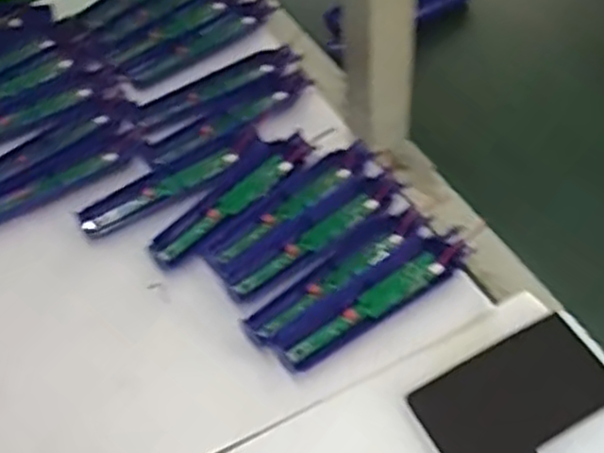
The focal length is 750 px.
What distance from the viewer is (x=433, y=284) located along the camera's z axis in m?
0.56

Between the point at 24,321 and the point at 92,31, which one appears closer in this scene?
the point at 24,321

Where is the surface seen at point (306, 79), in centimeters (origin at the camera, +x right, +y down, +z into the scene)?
(0.4, -14.0, 71.3)

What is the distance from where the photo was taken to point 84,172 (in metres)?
0.66

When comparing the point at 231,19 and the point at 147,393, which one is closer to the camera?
the point at 147,393

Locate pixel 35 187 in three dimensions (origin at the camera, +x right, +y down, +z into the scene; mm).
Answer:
(-228, -33, 646)

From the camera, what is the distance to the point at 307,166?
2.103 ft

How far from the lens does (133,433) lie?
51.1 centimetres

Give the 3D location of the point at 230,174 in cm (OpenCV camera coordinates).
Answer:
(-6.1, -4.5, 64.3)

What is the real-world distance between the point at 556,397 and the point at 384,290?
0.14 meters

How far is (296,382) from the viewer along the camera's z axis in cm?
52.7

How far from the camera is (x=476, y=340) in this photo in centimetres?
54.2

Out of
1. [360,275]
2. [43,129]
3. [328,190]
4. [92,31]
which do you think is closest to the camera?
[360,275]

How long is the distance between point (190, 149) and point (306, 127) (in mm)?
105

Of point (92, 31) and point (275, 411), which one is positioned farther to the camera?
point (92, 31)

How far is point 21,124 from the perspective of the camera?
2.269 feet

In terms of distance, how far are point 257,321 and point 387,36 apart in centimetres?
24.0

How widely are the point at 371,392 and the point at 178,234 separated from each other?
0.20 metres

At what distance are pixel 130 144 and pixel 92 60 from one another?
132 millimetres

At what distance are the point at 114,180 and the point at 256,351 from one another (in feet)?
0.69

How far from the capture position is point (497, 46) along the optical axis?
825mm

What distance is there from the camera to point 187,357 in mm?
541

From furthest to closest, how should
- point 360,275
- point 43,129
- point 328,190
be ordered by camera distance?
point 43,129 > point 328,190 > point 360,275
